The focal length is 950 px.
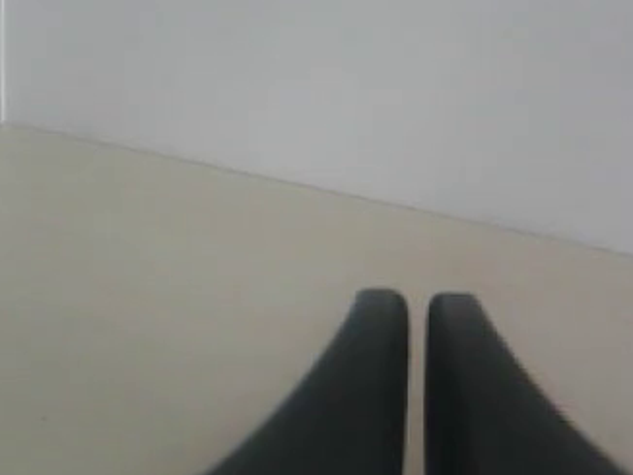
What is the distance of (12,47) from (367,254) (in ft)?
1.14

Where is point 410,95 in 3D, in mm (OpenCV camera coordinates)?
(68, -102, 684)

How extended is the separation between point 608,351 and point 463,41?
236mm

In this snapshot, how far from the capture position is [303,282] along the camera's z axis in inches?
24.06

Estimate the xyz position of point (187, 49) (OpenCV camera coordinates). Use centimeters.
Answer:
(-9.7, -14.3, 73.0)

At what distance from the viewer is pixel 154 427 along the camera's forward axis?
0.48 meters

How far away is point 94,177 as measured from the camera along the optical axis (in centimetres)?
72.8

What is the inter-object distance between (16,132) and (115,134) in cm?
7.7

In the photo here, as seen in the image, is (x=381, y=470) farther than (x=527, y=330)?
No

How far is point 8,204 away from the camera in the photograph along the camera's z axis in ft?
2.23

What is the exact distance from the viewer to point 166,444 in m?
0.47

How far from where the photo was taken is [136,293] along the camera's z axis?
23.06 inches

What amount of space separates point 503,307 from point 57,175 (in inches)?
13.47

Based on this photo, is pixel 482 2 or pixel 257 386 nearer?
pixel 257 386

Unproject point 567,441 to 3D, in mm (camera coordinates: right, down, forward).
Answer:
(21, 17, 80)

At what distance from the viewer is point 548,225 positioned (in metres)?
0.69

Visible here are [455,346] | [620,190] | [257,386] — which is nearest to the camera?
[455,346]

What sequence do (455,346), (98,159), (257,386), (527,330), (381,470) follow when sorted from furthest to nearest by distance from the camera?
(98,159) → (527,330) → (257,386) → (455,346) → (381,470)

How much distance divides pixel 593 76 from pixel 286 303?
0.26 metres

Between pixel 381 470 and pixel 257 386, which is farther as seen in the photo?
pixel 257 386

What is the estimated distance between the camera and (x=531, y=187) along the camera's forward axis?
687mm

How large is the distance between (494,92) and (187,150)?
0.25 meters

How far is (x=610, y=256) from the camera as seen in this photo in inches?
26.72
